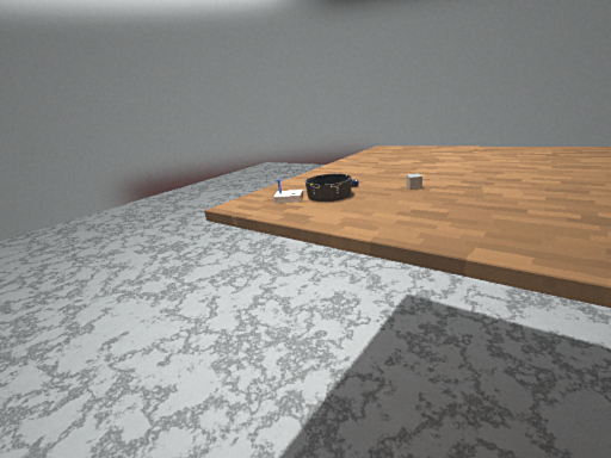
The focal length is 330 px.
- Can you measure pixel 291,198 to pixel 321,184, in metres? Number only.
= 0.12
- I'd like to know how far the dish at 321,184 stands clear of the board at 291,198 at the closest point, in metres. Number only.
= 0.01
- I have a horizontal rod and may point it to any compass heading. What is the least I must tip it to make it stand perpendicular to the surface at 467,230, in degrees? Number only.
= 90
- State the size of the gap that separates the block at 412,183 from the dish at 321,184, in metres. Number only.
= 0.14
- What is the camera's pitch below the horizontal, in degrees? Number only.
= 21
